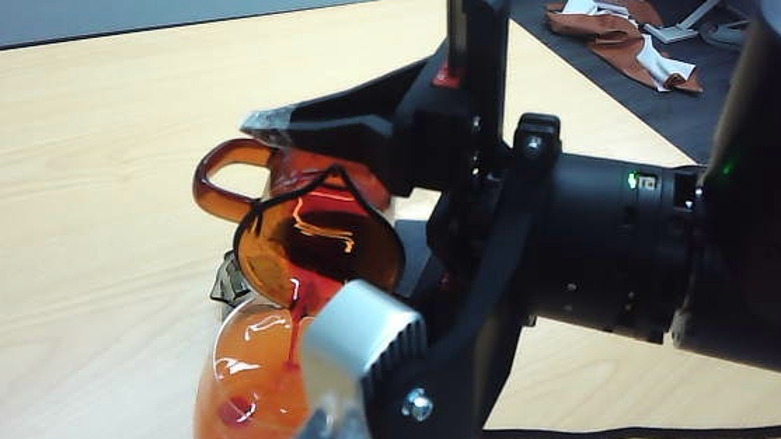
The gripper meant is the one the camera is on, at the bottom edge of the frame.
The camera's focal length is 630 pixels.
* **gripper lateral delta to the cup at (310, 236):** 21 mm to the left
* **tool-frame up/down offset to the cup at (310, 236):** 46 mm down
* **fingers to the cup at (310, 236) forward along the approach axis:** 121 mm
